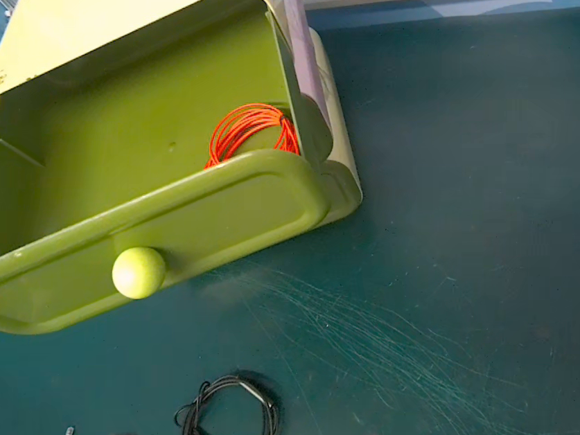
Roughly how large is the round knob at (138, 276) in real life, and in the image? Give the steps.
Real size ≈ 2.3 cm
Edge pixels: (138, 247), (138, 298)
Apparent size = 298 − 247 = 51 px
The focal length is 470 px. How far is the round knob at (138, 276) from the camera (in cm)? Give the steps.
Distance from the camera = focal length × real size / apparent size = 470 × 2.3 / 51 = 21.2 cm
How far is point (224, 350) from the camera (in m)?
0.399
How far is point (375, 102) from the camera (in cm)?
51.1
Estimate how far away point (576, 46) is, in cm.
46.0
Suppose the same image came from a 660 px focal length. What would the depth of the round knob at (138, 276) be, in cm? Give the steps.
Distance from the camera = focal length × real size / apparent size = 660 × 2.3 / 51 = 29.8 cm
